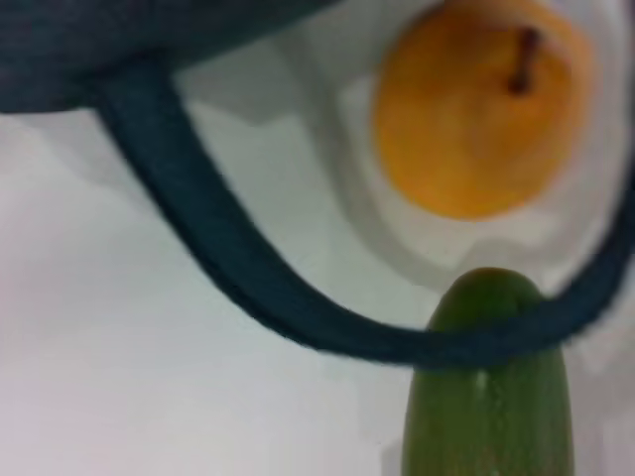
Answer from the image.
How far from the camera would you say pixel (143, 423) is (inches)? 9.6 in
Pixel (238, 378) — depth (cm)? 24.2 cm
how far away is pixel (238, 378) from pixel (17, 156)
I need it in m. 0.123 m
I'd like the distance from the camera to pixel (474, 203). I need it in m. 0.215 m
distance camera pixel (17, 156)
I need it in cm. 23.8 cm
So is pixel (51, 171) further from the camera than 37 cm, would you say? No
